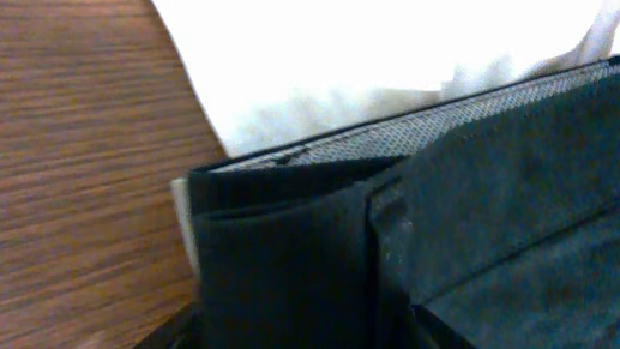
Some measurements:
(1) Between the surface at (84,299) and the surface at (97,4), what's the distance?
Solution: 0.082 m
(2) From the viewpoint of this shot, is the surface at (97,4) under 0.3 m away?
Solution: yes
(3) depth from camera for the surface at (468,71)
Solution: 0.137 m
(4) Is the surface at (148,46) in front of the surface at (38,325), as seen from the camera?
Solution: no
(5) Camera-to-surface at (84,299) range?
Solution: 0.100 m
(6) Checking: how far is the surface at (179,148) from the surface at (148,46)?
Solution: 0.032 m
